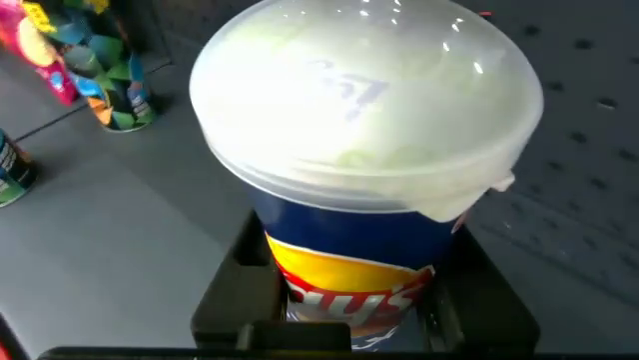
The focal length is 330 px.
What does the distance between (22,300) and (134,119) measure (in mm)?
193

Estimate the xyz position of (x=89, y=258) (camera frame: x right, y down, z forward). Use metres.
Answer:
(-0.189, 0.061, 0.266)

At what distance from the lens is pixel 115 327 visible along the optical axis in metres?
0.231

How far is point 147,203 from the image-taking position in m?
0.302

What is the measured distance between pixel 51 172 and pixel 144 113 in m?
0.105

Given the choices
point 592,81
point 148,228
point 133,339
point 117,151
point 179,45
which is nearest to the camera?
point 592,81

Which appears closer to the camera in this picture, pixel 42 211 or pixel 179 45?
pixel 42 211

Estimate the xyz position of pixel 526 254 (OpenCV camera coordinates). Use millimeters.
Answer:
(173, 60, 277)

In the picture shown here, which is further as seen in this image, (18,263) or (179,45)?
(179,45)

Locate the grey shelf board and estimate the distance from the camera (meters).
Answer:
[120,235], 0.280 meters

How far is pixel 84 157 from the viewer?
338 mm

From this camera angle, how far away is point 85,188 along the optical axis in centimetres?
31.2

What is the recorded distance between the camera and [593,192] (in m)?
0.224

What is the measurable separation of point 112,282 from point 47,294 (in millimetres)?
46

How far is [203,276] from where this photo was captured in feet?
0.844

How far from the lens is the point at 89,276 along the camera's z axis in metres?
0.255

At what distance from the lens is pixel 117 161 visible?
0.336 meters

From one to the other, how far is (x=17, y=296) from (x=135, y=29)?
360mm
